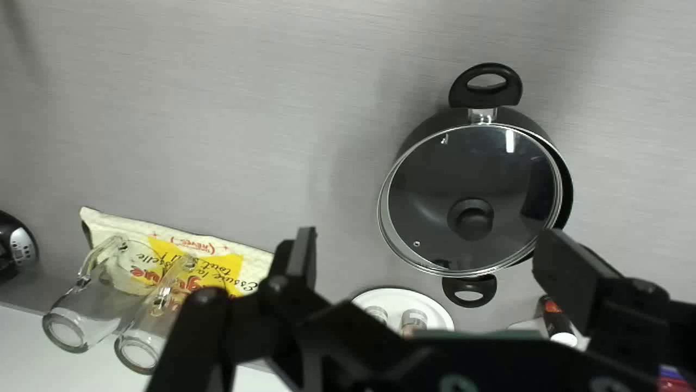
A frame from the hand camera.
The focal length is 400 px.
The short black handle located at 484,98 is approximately 5 centimetres in width.
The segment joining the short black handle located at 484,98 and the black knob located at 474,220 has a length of 15 centimetres.
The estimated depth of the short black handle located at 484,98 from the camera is 47 centimetres.
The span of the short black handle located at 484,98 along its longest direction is 8 centimetres.
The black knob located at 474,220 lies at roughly 51 centimetres from the camera.
